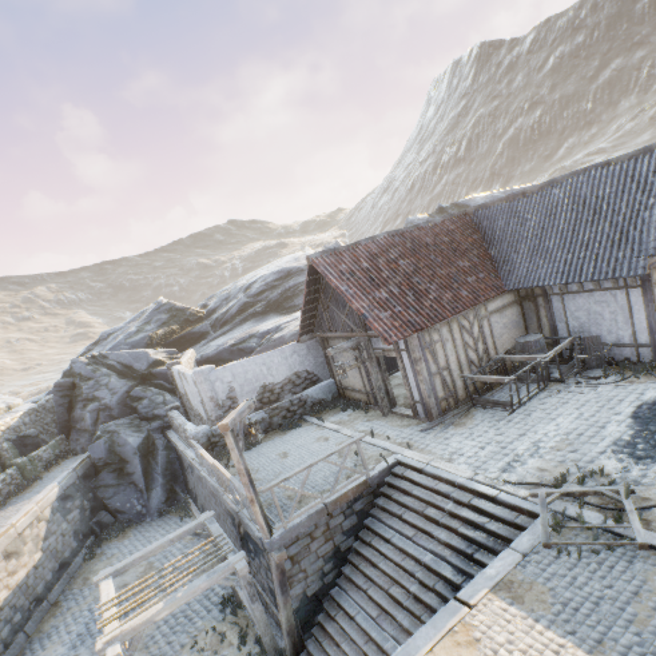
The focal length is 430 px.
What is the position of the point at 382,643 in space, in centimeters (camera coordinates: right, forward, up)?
(115, 865, -662)

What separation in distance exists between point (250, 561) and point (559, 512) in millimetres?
8656

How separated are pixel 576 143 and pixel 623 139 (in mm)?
14740

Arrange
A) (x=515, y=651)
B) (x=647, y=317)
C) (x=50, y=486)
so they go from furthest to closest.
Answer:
(x=50, y=486)
(x=647, y=317)
(x=515, y=651)

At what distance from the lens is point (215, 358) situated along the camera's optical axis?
26.1 m

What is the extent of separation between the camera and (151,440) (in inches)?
851

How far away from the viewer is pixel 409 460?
1127 centimetres

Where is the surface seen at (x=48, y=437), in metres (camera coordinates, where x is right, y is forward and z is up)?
(-15.64, 24.43, -6.22)

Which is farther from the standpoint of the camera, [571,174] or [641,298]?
[571,174]

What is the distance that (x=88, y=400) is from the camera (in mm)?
22934

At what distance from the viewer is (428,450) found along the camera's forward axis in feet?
37.7

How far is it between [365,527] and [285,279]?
23373 mm

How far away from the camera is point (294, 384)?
17721 mm

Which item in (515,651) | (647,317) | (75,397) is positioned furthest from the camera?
(75,397)

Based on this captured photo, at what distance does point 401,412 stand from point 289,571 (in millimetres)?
6255

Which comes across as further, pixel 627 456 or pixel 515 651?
pixel 627 456

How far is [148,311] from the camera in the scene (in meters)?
32.5

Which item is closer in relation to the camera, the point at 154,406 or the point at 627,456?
the point at 627,456

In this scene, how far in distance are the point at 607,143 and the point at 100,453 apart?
79815 millimetres

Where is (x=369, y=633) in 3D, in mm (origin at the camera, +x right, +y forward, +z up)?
(907, 9000, -6668)

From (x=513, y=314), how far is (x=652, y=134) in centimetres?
6558

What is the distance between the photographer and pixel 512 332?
14.9m

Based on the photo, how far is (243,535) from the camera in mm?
12283
